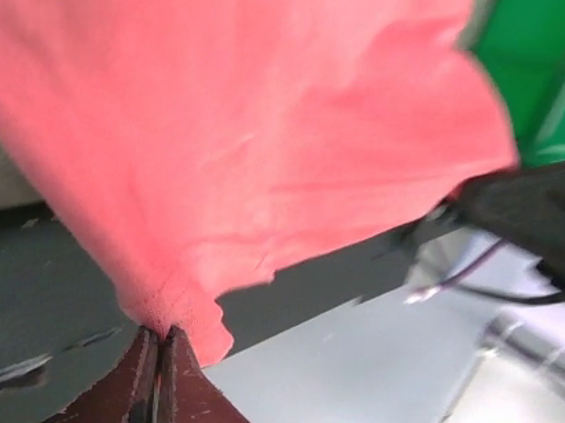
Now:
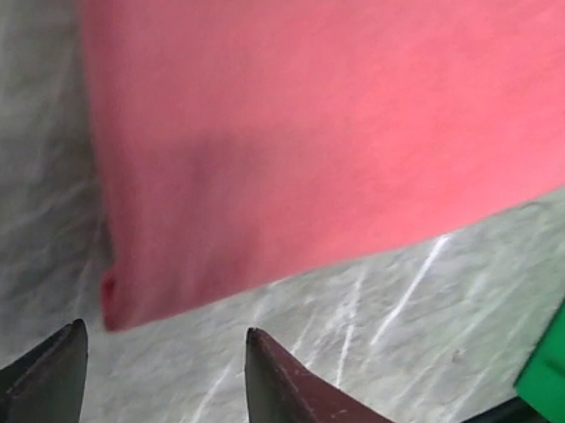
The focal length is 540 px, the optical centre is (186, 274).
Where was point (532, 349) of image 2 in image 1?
[469, 47]
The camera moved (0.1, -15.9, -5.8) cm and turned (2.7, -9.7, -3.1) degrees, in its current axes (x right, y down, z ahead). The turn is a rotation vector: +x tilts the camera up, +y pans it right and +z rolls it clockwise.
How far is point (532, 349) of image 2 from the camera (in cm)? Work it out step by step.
Same point in image 1: (469, 47)
Lens distortion: small
With the camera's turn undone = (469, 47) rotated by (-2.7, 9.7, 3.1) degrees = (604, 72)
Disparity in y = 72 - 349 = -277 px
Pixels from centre = 72 - 274 = -202 px
Depth = (focal length × move down - pixels from centre × move ahead) / disparity = (540 × (-15.9) - (-202) × (-5.8)) / (-277) = (-8586 - 1171.6) / (-277) = -9757.6 / (-277) = 35.2 cm
